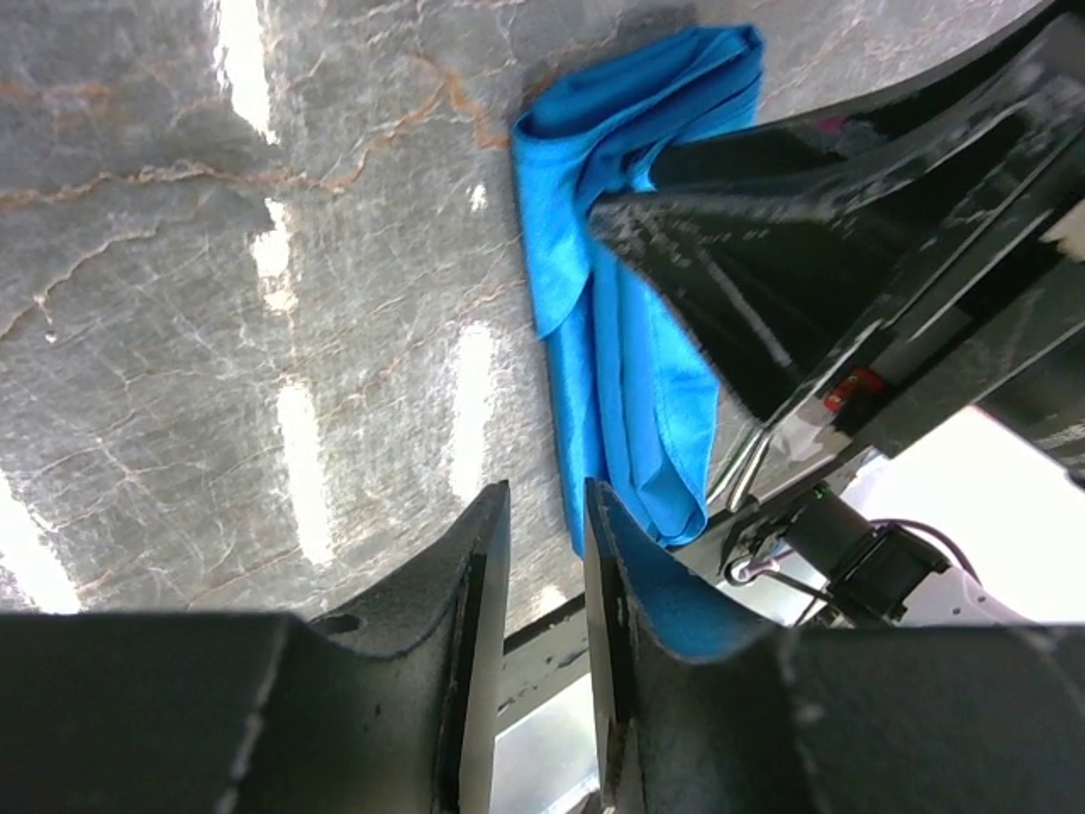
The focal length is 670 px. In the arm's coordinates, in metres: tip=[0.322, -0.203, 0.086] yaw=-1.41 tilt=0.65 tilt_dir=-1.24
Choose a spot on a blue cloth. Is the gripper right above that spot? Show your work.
Blue cloth: at (634, 390)
Where the gripper would land: (385, 322)
Offset right in the image ≈ 0.092 m
Offset up in the image ≈ -0.069 m
Image right, in the arm's axes = (cos(yaw), sin(yaw)) = (cos(-1.41), sin(-1.41)) = (0.160, -0.987)
Image up, in the arm's axes = (-sin(yaw), cos(yaw)) = (0.987, 0.160)
Move = offset right · image right + offset up · image up = 0.092 · (0.160, -0.987) + (-0.069) · (0.987, 0.160) = (-0.053, -0.102) m
New position = tip + move = (0.322, -0.203) + (-0.053, -0.102) = (0.269, -0.305) m
Distance to move = √((-0.053)² + (-0.102)²) = 0.115 m
Lined up (within 0.02 m)? 0.115 ≥ 0.02, so no
